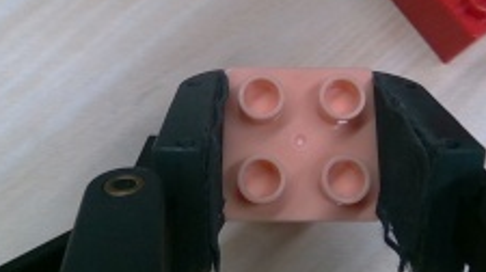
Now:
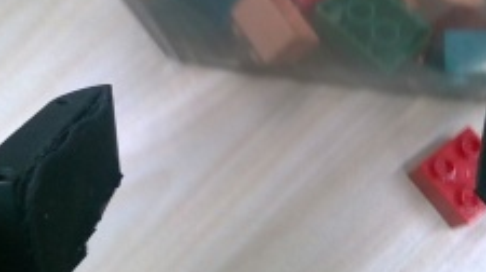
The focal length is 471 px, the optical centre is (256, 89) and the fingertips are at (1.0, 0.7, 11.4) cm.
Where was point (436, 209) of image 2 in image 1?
[420, 34]
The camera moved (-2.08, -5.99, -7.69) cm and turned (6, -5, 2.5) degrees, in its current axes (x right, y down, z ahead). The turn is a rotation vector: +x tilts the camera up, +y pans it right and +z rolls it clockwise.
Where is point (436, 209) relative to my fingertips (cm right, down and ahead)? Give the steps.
In image 1: (420, 34)
Lens distortion: small
With the camera's turn undone = (420, 34) rotated by (-6, 5, -2.5) degrees = (465, 74)
Disparity in y = 74 - 209 = -135 px
Pixels from centre = 74 - 89 = -15 px
Depth = (focal length * move down - pixels from centre * move ahead) / disparity = (471 * (-5.99) - (-15) * (-7.69)) / (-135) = (-2821.29 - 115.35) / (-135) = -2936.64 / (-135) = 21.8 cm
Right of the camera = (x - centre x) * depth / focal length = (436 - 256) * 21.8 / 471 = 8.3 cm
Down from the camera = (y - centre y) * depth / focal length = (209 - 89) * 21.8 / 471 = 5.6 cm
From the fingertips = (right, down, depth) - fingertips = (8.3, 5.6, 21.8) - (1.0, 0.7, 11.4) = (7.3, 4.9, 10.4) cm
Between the fingers? no
